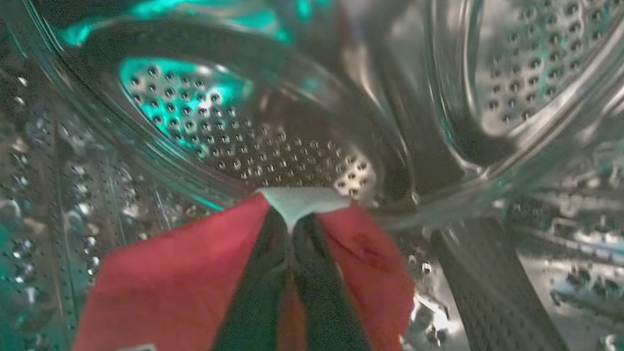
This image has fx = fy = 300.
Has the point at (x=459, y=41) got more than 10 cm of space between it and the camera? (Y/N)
Y

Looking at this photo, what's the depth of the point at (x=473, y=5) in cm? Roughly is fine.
about 23 cm

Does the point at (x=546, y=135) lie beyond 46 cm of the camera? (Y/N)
N

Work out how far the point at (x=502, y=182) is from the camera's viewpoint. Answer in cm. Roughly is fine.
about 30 cm

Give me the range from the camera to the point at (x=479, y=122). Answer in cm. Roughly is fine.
about 29 cm

